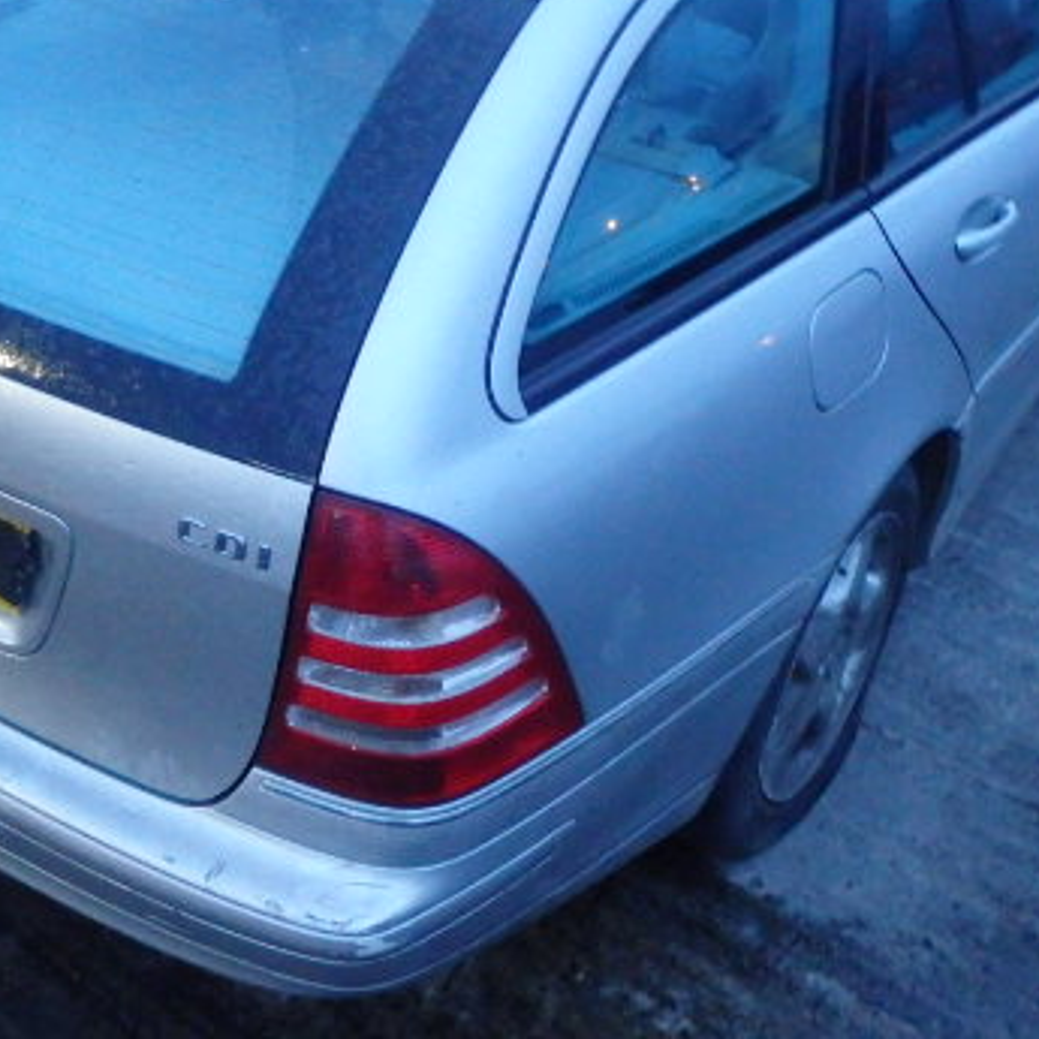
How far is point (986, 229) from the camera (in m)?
2.14
